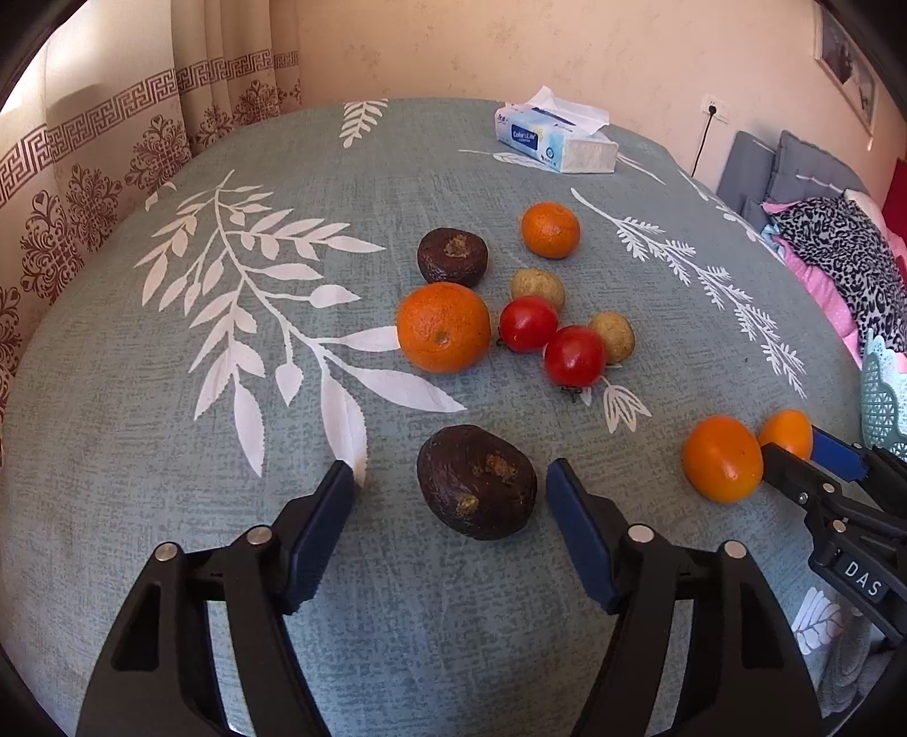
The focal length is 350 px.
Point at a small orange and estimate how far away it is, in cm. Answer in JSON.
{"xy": [442, 321], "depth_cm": 13.4}
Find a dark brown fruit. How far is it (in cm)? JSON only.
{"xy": [477, 482], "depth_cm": 9.8}
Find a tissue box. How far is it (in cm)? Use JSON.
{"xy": [546, 136], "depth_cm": 29.1}
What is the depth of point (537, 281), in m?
0.164
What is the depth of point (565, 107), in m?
0.302
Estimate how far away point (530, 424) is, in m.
0.142
